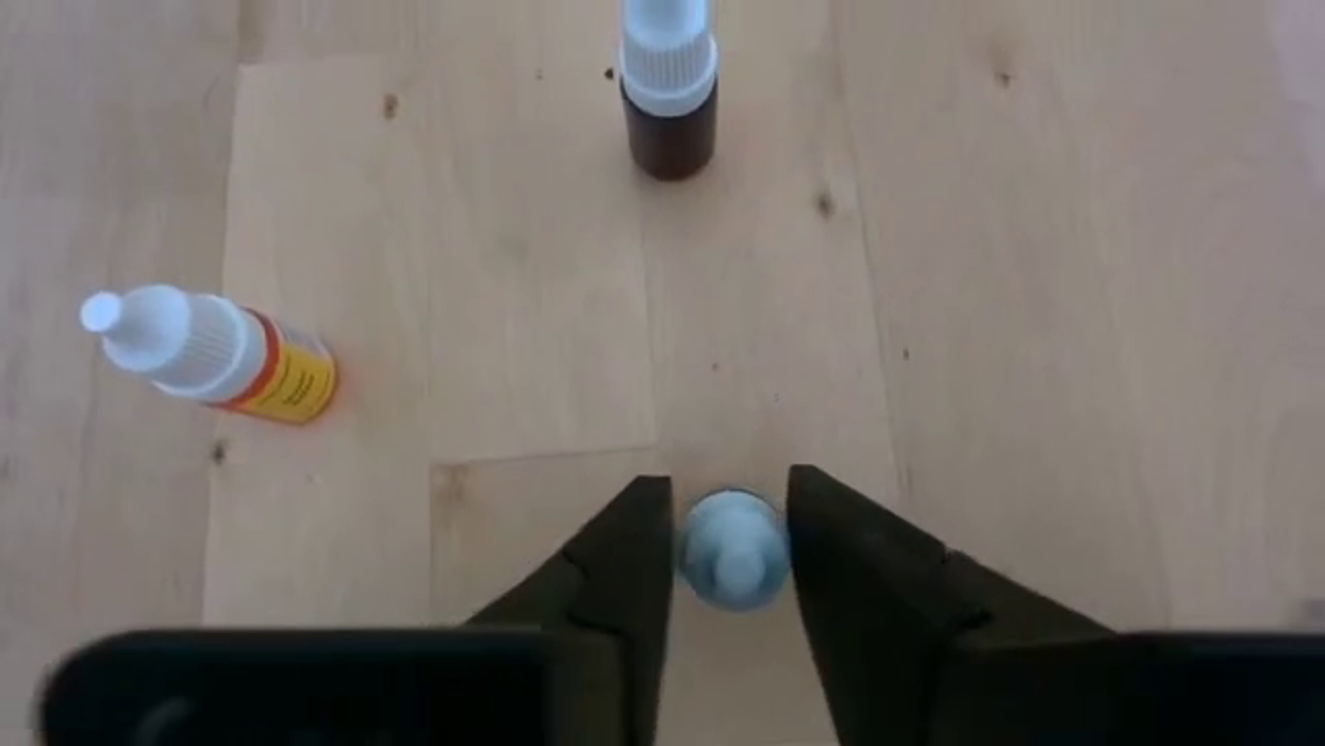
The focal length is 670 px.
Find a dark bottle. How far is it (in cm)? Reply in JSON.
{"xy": [669, 48], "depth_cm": 10.5}
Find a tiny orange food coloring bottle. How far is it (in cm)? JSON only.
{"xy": [218, 355], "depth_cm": 10.2}
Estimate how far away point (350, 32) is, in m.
0.14
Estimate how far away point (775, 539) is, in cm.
9.4
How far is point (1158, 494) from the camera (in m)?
0.11
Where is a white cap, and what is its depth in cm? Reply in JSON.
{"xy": [172, 330], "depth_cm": 9.6}
